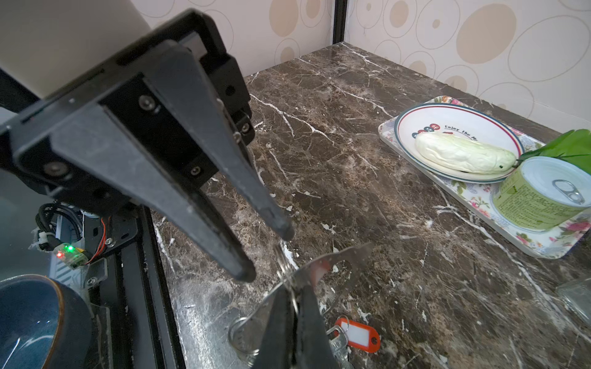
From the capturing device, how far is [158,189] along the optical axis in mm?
70

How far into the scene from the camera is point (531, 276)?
25.0cm

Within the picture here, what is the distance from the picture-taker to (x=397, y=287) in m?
0.252

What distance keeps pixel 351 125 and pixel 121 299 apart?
46.2 centimetres

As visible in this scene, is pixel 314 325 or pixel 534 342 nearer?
pixel 314 325

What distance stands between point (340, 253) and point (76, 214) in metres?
0.432

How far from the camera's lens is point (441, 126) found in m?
0.410

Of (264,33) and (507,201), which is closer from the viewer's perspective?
(507,201)

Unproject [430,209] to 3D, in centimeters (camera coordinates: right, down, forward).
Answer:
(20.4, 3.9, 31.2)

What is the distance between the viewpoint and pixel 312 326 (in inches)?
2.59

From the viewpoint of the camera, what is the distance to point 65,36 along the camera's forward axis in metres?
0.081

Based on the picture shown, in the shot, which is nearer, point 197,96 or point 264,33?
point 197,96

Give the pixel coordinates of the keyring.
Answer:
(359, 335)

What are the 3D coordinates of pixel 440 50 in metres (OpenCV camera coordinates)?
(0.379, -0.321, 0.538)

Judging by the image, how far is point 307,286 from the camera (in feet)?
0.287

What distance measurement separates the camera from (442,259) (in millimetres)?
268

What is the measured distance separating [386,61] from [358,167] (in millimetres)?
432

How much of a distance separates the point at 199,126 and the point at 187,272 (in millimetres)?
266
